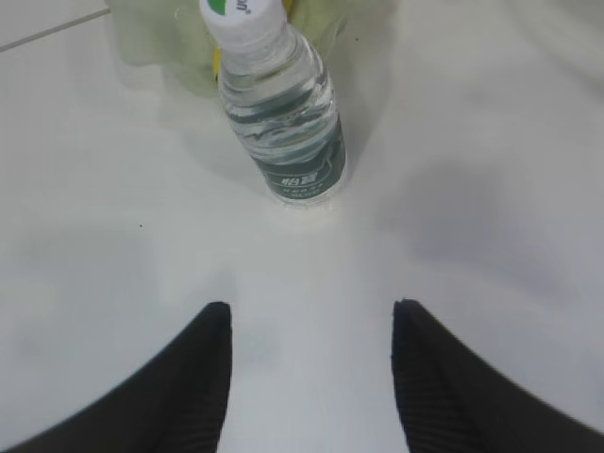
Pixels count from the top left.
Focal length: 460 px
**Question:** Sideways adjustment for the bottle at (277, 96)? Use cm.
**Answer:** left by 1.5

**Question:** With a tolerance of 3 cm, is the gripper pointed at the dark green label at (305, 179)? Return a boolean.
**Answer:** True

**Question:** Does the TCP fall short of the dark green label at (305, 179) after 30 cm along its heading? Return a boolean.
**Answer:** False

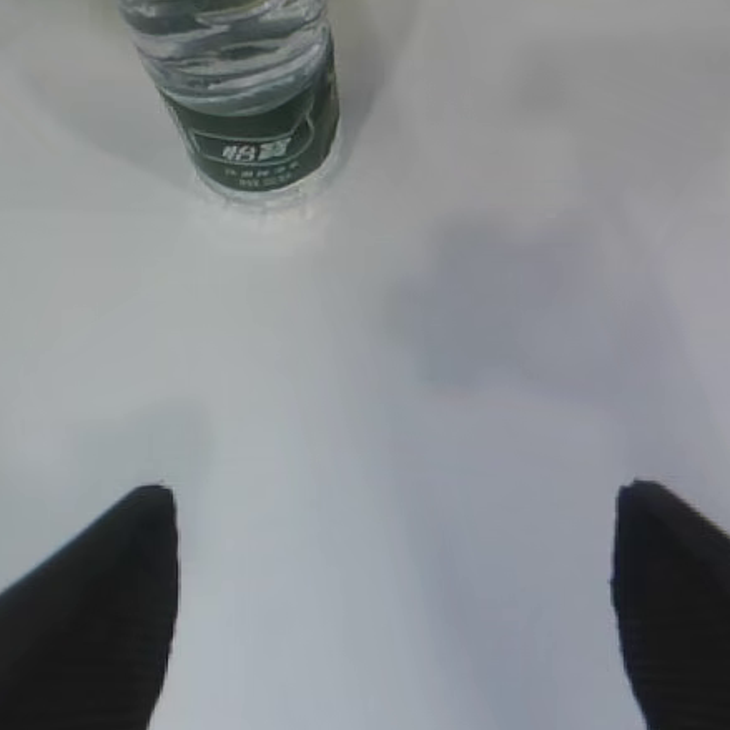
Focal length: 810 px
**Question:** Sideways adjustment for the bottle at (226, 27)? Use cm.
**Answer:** left by 4.6

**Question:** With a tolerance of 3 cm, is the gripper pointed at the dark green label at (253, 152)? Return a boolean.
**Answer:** False

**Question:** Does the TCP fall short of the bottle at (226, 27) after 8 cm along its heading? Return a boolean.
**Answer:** True

